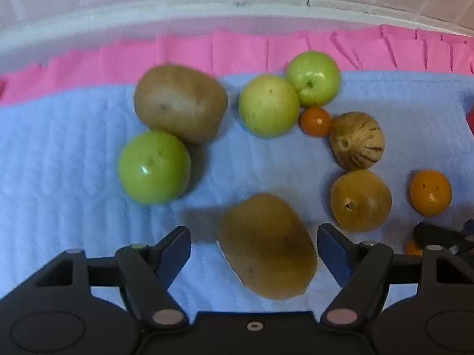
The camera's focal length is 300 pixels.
the brown kiwi grasp width - 1.9 inches
range to the pale blue towel - 6.7 inches
